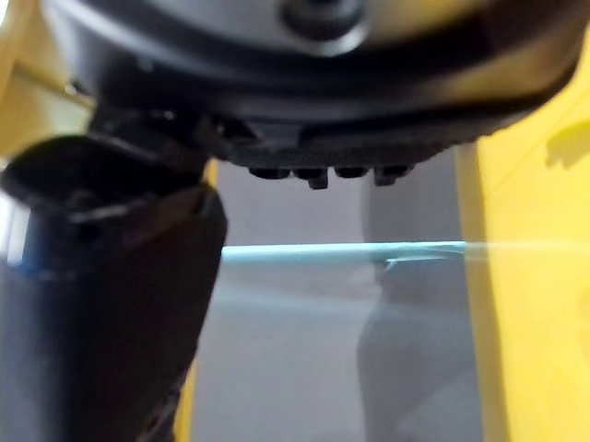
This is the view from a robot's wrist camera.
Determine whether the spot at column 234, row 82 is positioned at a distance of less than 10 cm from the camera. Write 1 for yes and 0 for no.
1
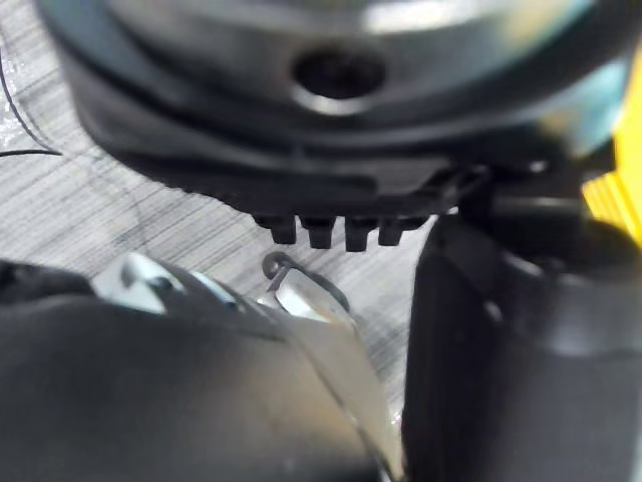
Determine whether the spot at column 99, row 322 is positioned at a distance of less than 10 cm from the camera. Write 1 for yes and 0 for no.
1
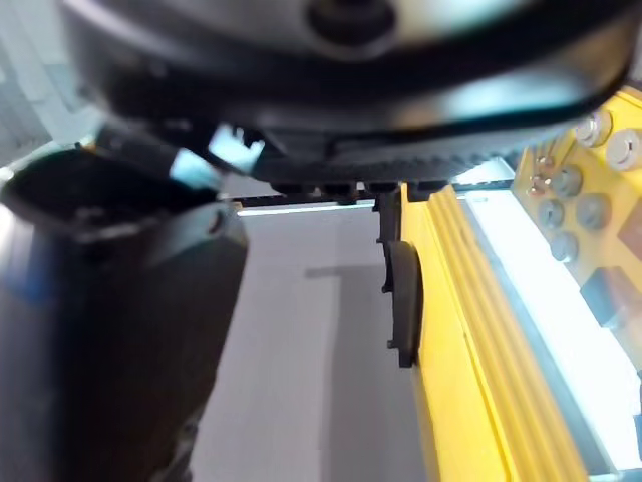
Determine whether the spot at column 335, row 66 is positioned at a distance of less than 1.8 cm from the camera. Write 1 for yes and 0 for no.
0
